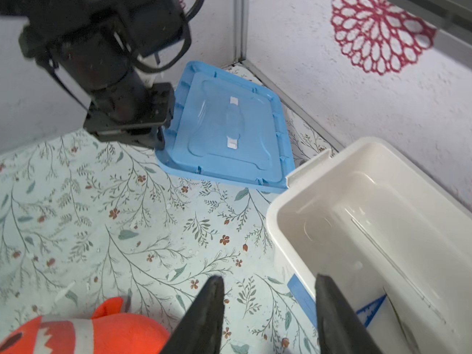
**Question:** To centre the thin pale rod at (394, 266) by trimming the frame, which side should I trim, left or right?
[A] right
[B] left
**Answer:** B

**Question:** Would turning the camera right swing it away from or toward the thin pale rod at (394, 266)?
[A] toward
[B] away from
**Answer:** A

